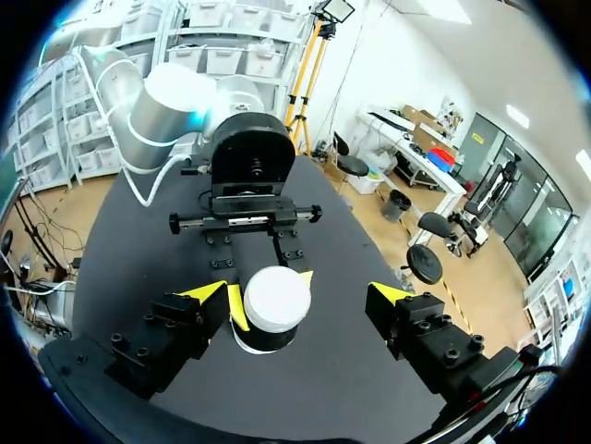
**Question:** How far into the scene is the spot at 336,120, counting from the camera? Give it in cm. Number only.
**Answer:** 233.4

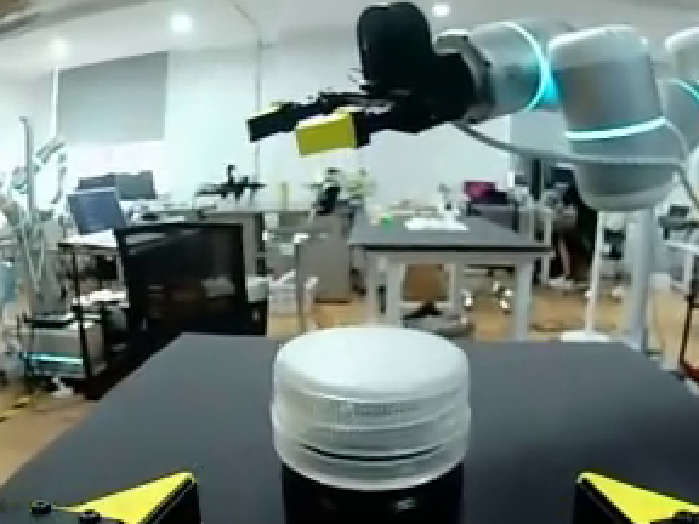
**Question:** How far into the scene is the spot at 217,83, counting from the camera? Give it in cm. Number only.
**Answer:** 380.6

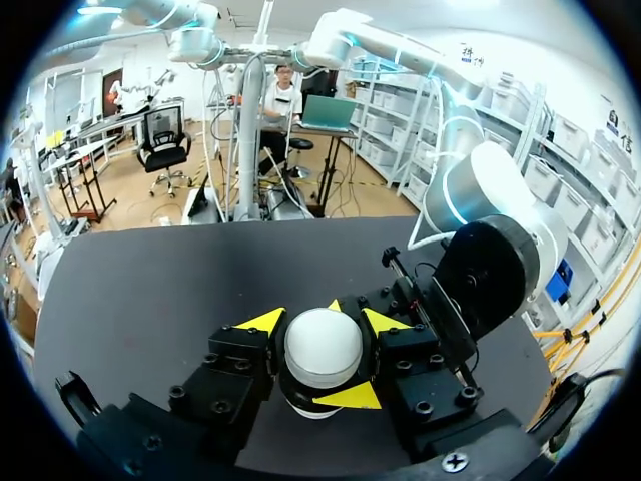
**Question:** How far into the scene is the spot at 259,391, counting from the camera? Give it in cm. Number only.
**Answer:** 6.2

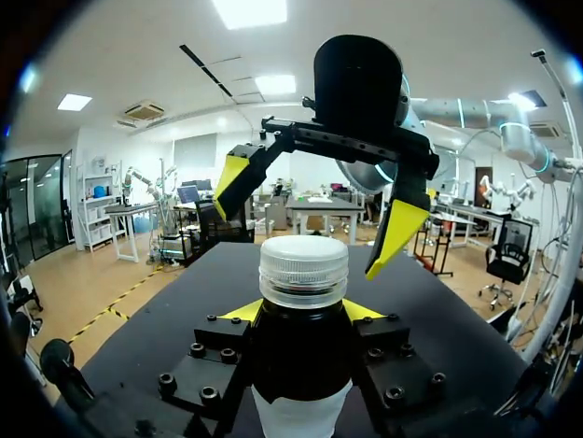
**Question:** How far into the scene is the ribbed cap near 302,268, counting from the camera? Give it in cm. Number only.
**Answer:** 8.0

